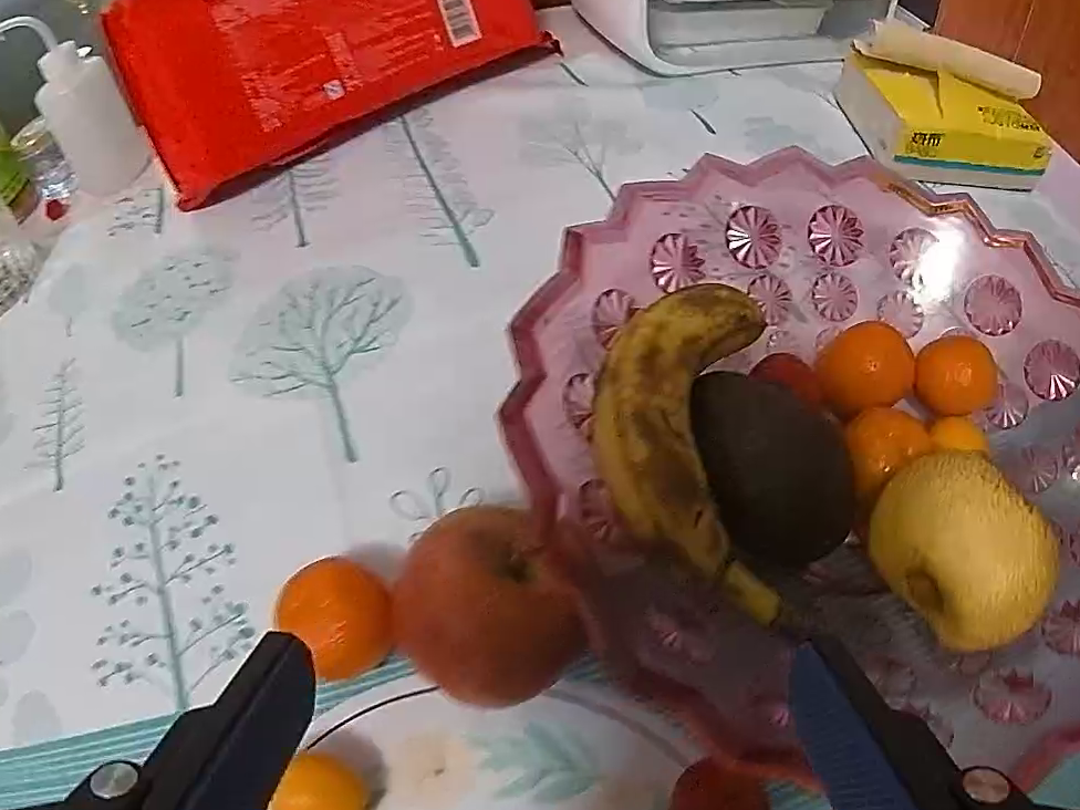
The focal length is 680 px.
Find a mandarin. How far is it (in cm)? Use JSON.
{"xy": [335, 618], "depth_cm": 21.9}
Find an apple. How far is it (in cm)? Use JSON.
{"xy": [486, 606], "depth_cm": 19.9}
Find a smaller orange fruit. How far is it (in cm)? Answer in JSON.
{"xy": [319, 795], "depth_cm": 19.8}
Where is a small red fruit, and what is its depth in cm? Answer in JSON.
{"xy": [718, 807], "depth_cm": 19.0}
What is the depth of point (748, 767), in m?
0.157
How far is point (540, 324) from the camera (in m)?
0.235
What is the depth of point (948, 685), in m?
0.194
